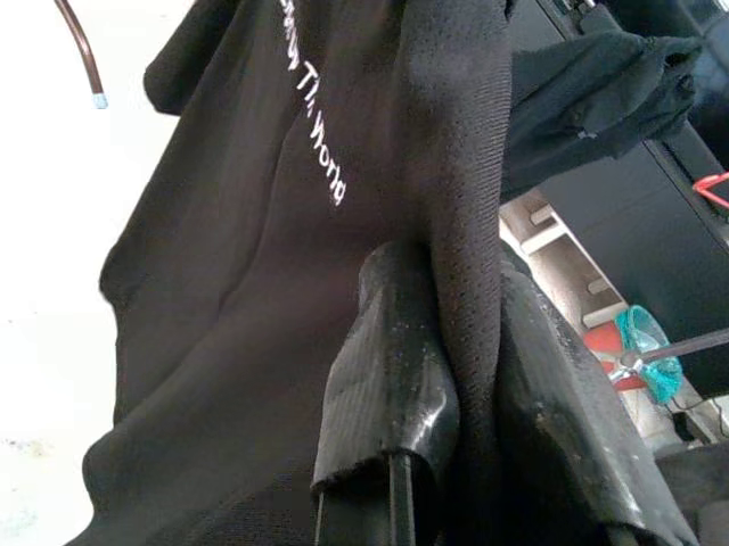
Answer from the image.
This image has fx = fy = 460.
1. How far away from the viewer does pixel <34, 457> sit? Reply in plain English.
The z-distance from the camera to pixel <34, 457> is 23.2 inches.
2. How far away from the viewer does pixel <427, 290> sit? Reply in plain English.
The z-distance from the camera to pixel <427, 290> is 2.6 inches.
3. How far away from the viewer does pixel <460, 278> sit? Reply in plain English.
The z-distance from the camera to pixel <460, 278> is 2.4 inches.
